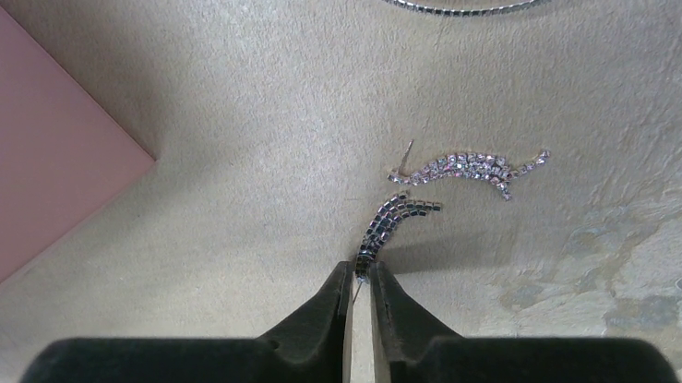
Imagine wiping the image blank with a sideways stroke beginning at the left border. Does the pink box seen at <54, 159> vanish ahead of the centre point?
yes

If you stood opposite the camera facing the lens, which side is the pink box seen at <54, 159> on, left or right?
right

